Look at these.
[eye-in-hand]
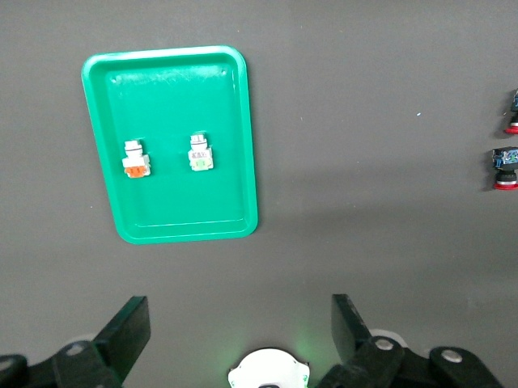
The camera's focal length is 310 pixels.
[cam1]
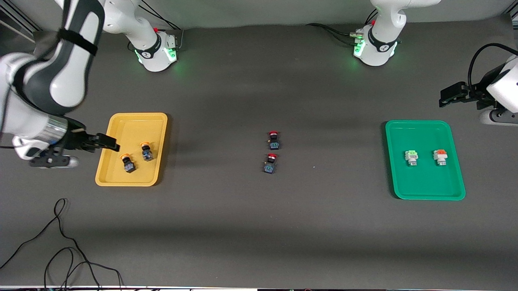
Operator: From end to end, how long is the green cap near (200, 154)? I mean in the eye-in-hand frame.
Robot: Roughly 6.4 centimeters.
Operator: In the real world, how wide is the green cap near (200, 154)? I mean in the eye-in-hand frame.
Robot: Roughly 4.1 centimeters.
